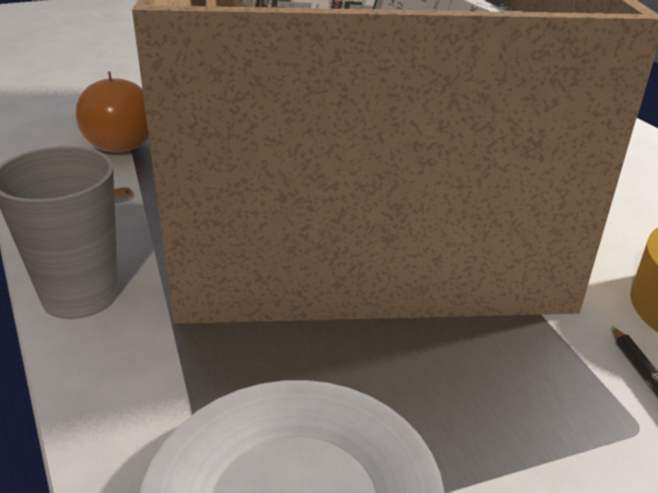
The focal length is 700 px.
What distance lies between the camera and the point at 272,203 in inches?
17.74

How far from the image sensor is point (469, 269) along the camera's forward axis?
490 mm

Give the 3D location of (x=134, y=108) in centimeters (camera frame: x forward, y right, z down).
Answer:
(68.1, -18.7, -13.4)

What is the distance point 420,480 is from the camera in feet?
1.239

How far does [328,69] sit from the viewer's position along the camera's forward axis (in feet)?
1.320

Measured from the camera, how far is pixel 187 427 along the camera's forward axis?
403 mm

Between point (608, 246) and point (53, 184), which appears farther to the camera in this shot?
point (608, 246)

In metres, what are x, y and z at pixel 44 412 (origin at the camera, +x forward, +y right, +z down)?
(0.432, -0.173, 0.101)

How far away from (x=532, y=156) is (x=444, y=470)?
0.660 feet

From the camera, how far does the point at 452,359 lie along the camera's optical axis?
0.476 m

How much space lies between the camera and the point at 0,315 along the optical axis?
5.015 ft

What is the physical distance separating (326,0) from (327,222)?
220 millimetres

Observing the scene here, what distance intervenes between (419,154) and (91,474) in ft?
0.881

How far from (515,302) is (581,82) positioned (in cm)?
17.0

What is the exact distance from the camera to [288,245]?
1.539 feet

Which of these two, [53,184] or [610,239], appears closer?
[53,184]

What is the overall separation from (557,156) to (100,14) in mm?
891

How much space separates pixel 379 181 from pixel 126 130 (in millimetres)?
336

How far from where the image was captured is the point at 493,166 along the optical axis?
0.444 metres

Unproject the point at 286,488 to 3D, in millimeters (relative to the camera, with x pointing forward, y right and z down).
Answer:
(384, -23, 133)
